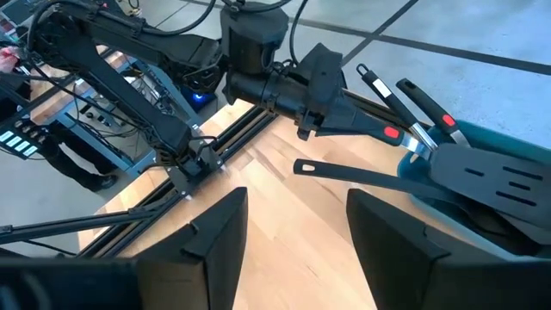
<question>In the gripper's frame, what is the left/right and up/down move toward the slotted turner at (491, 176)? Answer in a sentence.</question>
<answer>It's 277 mm to the right and 101 mm down.</answer>
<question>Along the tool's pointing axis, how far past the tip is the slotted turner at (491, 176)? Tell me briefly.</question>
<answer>240 mm forward.</answer>
